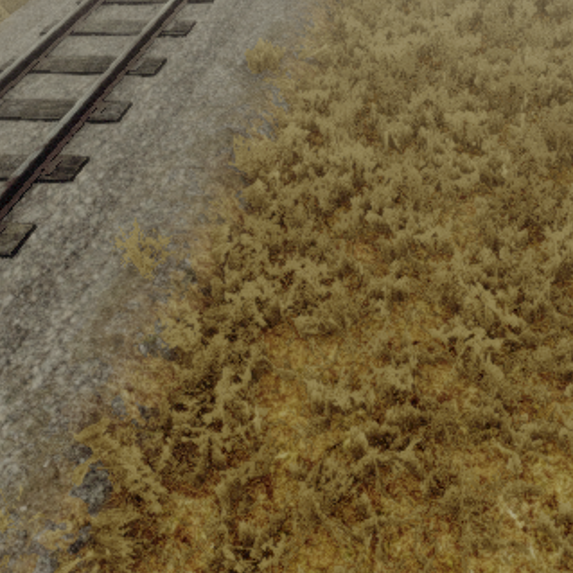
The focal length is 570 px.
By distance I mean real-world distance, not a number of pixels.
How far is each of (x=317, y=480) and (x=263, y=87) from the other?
517 centimetres

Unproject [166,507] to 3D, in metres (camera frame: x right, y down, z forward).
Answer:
(-0.89, 1.68, 5.07)

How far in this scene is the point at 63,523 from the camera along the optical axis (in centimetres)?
482

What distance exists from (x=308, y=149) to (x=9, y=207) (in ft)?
10.8

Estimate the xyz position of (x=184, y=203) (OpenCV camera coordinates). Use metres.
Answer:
(-1.09, -0.95, 6.50)

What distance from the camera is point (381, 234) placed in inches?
249

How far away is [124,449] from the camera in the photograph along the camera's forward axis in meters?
4.80

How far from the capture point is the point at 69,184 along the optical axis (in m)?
6.81

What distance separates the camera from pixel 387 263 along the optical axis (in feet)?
19.7

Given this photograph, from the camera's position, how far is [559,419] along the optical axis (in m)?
4.72

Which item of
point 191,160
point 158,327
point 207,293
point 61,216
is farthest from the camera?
point 191,160

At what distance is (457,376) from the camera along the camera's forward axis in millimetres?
5018

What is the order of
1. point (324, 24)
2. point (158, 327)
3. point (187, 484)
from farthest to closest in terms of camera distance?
point (324, 24)
point (158, 327)
point (187, 484)

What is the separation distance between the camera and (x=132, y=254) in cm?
561

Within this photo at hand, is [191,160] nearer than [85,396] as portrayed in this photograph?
No

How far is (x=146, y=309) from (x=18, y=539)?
1926mm

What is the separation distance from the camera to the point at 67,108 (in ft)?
25.4

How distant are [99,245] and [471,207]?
13.2ft

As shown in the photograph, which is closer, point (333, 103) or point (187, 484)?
point (187, 484)

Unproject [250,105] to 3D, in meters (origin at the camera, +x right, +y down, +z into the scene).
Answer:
(-0.46, -2.42, 7.49)

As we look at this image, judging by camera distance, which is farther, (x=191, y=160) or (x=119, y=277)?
(x=191, y=160)

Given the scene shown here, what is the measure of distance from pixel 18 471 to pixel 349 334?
271 cm

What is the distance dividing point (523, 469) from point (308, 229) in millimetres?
3098
